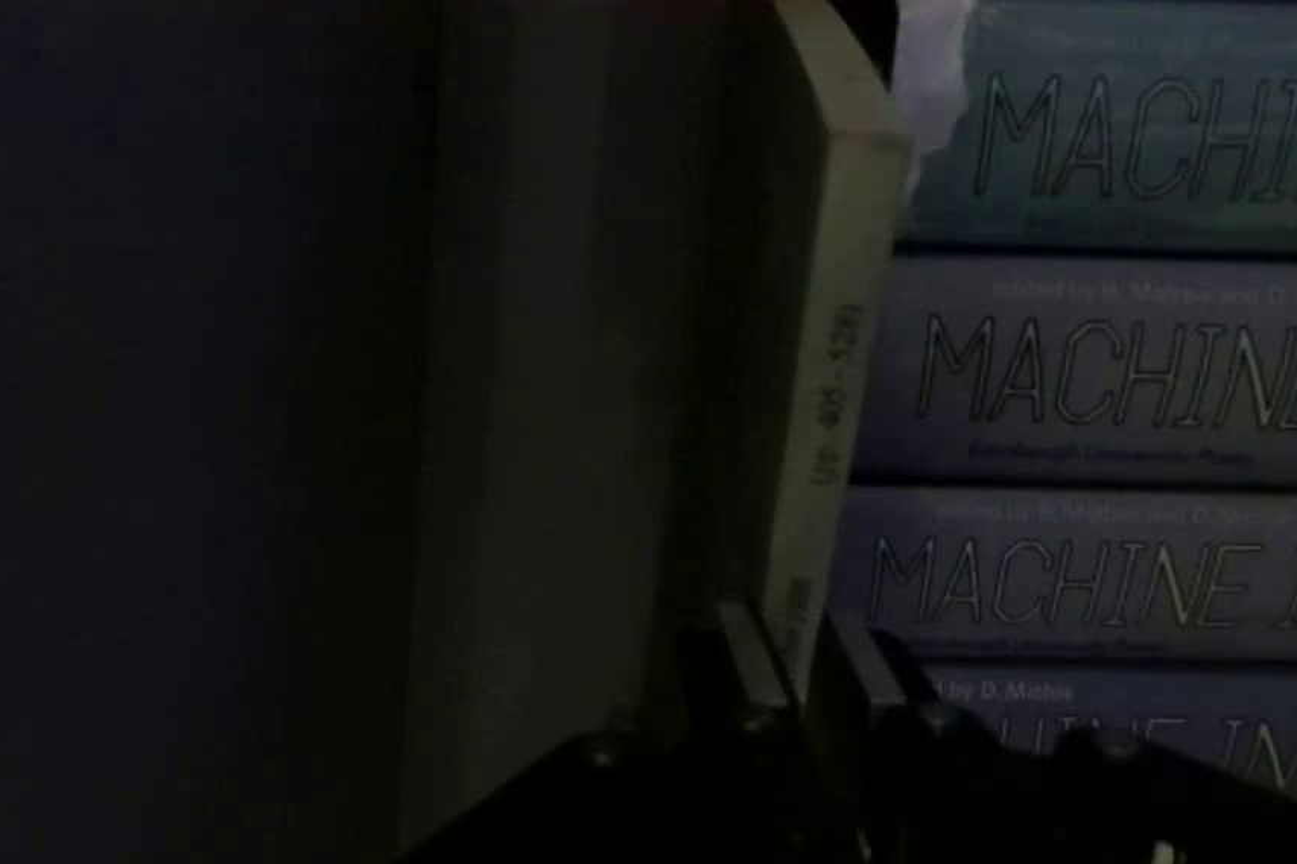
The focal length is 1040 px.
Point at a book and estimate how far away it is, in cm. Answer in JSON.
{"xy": [1072, 367], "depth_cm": 19.1}
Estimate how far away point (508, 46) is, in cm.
32.4
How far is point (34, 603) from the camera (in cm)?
10.0
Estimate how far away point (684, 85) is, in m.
0.327
